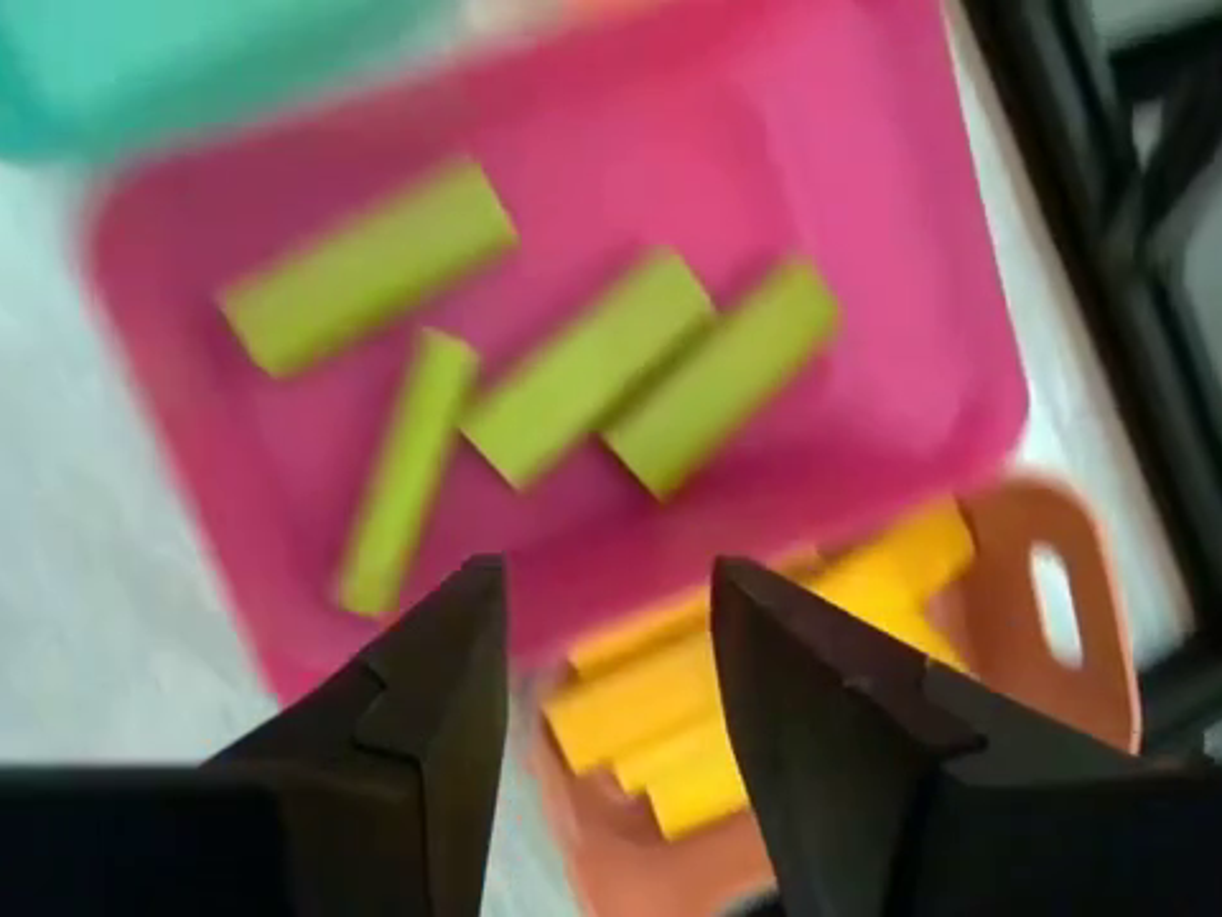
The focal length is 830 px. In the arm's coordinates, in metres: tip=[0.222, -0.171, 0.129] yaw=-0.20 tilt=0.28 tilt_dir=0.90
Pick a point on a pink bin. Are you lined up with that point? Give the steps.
Pink bin: at (905, 383)
Spot straight below the gripper: (491, 473)
Offset right in the image ≈ 0.113 m
Offset up in the image ≈ 0.027 m
Image right, in the arm's axes = (cos(yaw), sin(yaw)) = (cos(-0.20), sin(-0.20)) = (0.980, -0.199)
Image up, in the arm's axes = (-sin(yaw), cos(yaw)) = (0.199, 0.980)
Move = offset right · image right + offset up · image up = 0.113 · (0.980, -0.199) + 0.027 · (0.199, 0.980) = (0.116, 0.004) m
Target = tip + move = (0.222, -0.171) + (0.116, 0.004) = (0.338, -0.167) m
Length of the move = √(0.116² + 0.004²) = 0.116 m
Lined up (within 0.02 m)? 0.116 ≥ 0.02, so no
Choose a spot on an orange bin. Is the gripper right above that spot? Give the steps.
Orange bin: at (1032, 599)
Spot straight below the gripper: (491, 473)
Offset right in the image ≈ 0.155 m
Offset up in the image ≈ -0.036 m
Image right, in the arm's axes = (cos(yaw), sin(yaw)) = (cos(-0.20), sin(-0.20)) = (0.980, -0.199)
Image up, in the arm's axes = (-sin(yaw), cos(yaw)) = (0.199, 0.980)
Move = offset right · image right + offset up · image up = 0.155 · (0.980, -0.199) + (-0.036) · (0.199, 0.980) = (0.145, -0.066) m
Target = tip + move = (0.222, -0.171) + (0.145, -0.066) = (0.367, -0.237) m
Length of the move = √(0.145² + (-0.066)²) = 0.159 m
Lined up (within 0.02 m)? 0.159 ≥ 0.02, so no
